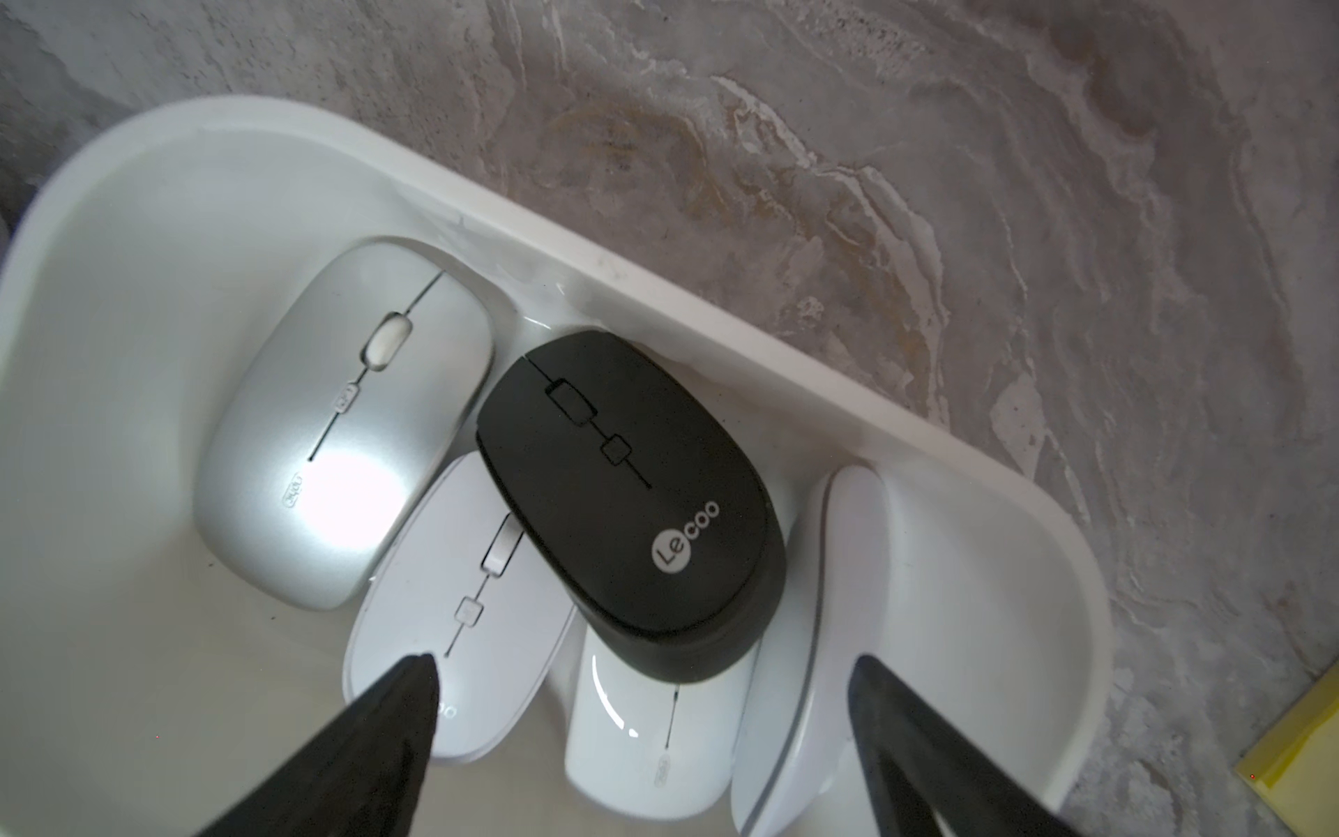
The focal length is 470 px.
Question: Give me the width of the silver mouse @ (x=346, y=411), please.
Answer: Approx. 5.9 centimeters

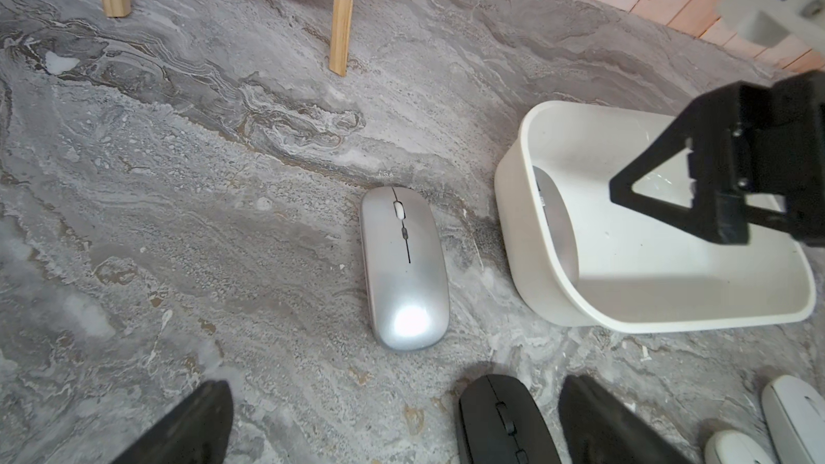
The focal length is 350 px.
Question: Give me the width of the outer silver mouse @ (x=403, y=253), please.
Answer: Approx. 5.4 centimeters

